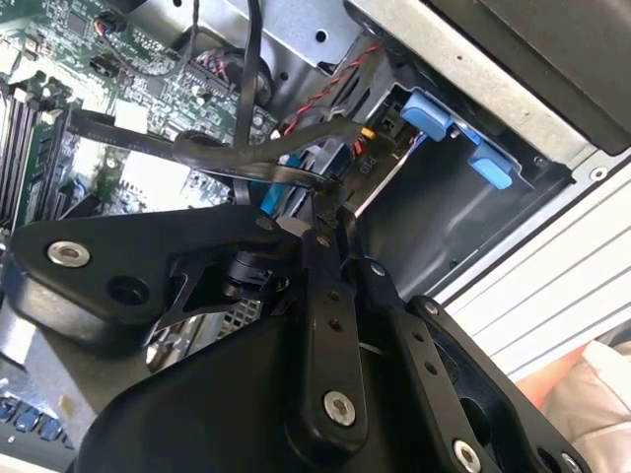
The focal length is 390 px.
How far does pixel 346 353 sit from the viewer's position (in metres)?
0.076

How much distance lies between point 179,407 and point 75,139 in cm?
30.8

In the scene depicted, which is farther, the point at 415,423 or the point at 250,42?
the point at 250,42

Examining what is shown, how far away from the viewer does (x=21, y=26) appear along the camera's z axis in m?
0.257

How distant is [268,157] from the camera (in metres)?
0.127

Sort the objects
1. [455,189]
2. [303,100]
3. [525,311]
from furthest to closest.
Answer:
1. [525,311]
2. [303,100]
3. [455,189]

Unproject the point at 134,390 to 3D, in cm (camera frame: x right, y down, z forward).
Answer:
(-2.8, 2.4, 6.0)

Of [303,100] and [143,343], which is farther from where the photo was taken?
[303,100]

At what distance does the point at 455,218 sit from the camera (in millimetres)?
190

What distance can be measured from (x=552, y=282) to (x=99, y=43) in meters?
0.420

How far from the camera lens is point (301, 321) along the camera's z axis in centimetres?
8.3

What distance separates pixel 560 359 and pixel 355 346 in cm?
50.1

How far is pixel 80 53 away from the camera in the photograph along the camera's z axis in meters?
0.263

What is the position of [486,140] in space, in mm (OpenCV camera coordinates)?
(61, -34, 137)

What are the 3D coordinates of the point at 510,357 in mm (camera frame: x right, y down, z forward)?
(217, 135, 430)

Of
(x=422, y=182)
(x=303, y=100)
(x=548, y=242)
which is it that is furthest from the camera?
(x=548, y=242)

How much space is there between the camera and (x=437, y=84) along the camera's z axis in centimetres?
13.1

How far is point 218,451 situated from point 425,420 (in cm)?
3.6

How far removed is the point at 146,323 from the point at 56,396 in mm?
18

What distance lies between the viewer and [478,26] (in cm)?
10.4

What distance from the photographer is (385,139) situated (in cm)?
13.8

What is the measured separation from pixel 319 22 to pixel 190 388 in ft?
0.527
